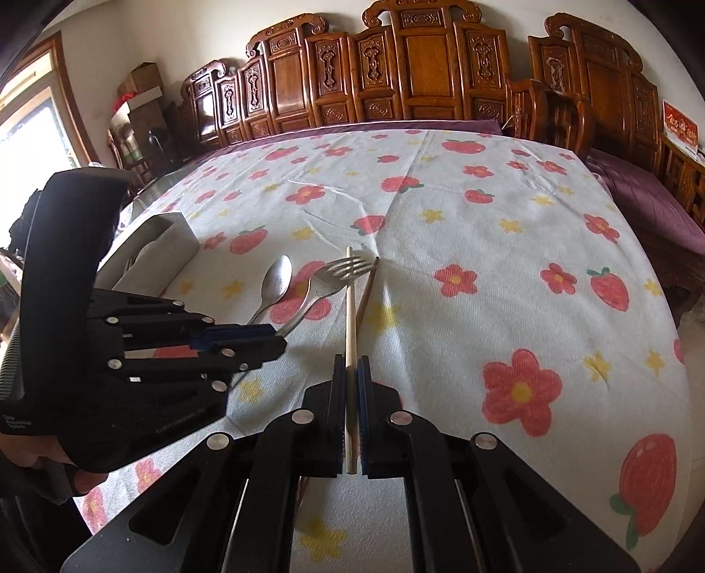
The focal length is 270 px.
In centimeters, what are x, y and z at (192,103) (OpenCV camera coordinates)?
(-110.9, -135.8, 128.7)

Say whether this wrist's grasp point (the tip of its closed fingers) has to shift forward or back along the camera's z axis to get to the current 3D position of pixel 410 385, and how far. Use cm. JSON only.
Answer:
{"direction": "forward", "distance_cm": 2.3}

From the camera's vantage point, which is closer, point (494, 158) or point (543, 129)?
point (494, 158)

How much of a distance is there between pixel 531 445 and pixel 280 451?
5.28 inches

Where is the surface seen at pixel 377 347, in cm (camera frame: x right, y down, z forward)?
(1.7, 3.2, 17.5)

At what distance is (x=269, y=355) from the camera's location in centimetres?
16.2

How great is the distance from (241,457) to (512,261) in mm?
230

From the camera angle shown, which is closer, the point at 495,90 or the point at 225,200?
the point at 225,200

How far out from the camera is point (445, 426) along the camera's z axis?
0.13 m

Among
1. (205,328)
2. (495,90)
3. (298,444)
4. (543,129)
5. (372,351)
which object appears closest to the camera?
(298,444)

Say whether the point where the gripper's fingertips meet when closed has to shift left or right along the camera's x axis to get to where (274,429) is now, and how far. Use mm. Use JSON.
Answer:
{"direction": "left", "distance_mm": 24}

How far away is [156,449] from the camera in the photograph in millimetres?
68

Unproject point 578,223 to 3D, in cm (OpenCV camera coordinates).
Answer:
(25.5, -8.4, 21.7)

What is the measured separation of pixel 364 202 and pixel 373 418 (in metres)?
0.26

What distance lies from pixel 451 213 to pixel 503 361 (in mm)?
167

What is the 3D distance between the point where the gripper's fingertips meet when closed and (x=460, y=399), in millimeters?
67

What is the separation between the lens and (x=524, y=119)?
0.52 metres

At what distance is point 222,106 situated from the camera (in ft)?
4.09

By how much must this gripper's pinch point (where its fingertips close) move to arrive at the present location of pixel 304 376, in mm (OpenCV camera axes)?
(-32, 15, 41)

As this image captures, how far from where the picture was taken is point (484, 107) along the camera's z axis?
80.5 cm

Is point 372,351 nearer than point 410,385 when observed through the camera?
No

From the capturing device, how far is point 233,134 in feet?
4.41

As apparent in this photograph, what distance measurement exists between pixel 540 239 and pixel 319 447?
0.26 meters

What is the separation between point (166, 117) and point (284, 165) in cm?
195.4

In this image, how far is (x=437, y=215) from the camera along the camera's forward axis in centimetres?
26.0

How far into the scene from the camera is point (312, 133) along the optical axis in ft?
3.41

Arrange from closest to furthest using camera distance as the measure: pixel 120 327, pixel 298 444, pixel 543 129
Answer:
pixel 298 444 → pixel 120 327 → pixel 543 129
